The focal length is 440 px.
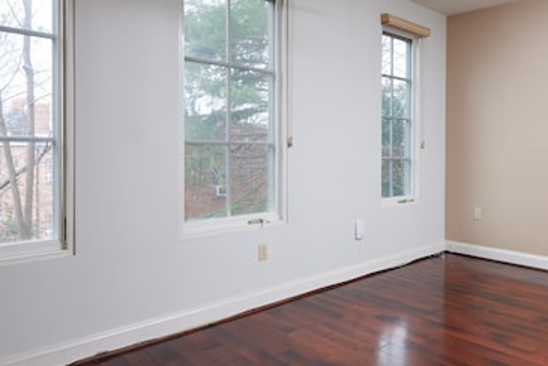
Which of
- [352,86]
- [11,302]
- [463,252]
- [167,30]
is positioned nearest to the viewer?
[11,302]

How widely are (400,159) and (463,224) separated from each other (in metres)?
1.06

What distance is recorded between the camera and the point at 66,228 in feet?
7.80

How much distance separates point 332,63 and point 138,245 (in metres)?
2.08

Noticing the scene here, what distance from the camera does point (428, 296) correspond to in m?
3.38

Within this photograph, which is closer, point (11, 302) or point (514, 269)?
point (11, 302)

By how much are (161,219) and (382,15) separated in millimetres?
2733

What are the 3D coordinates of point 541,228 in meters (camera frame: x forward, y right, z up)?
(4.09, 2.54, -0.43)

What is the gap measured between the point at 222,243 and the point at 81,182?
0.97 metres

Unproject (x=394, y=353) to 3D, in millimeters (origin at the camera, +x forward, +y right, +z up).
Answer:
(2437, 661, -923)

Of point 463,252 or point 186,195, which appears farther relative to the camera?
point 463,252

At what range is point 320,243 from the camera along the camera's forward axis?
3577 mm

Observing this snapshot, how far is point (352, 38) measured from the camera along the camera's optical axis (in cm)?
373

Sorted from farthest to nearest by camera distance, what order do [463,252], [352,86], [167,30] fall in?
[463,252]
[352,86]
[167,30]

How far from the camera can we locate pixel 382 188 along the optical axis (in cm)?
417

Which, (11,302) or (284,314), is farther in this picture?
(284,314)

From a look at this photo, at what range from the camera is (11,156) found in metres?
2.25

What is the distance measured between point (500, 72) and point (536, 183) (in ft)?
3.81

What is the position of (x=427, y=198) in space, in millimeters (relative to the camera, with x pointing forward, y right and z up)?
(4593, 1622, -159)

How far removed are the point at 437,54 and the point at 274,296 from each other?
124 inches

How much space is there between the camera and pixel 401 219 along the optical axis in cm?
430

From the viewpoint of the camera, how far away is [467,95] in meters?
4.58

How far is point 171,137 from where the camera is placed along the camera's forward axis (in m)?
2.71
